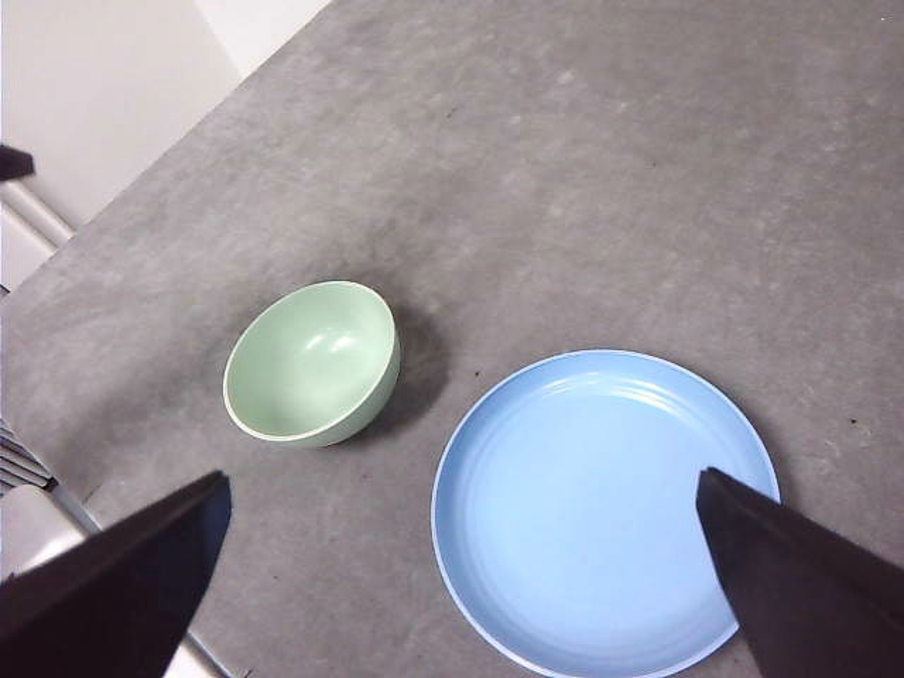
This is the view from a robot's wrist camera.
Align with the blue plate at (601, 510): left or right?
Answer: From what I can see, right.
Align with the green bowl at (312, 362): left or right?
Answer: From what I can see, left.
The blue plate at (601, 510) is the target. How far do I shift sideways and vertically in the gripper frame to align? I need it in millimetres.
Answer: The gripper should go 84 millimetres right and 168 millimetres down.
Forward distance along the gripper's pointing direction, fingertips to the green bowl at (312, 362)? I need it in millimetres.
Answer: Around 375 millimetres forward.
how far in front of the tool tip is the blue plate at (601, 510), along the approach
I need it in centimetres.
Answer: Close to 22.0 centimetres.
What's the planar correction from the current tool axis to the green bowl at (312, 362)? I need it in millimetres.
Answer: The alignment correction needed for the green bowl at (312, 362) in gripper coordinates is 123 millimetres left and 136 millimetres down.
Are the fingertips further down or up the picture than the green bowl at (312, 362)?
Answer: The fingertips are further down in the picture.
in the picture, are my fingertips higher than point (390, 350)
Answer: No.
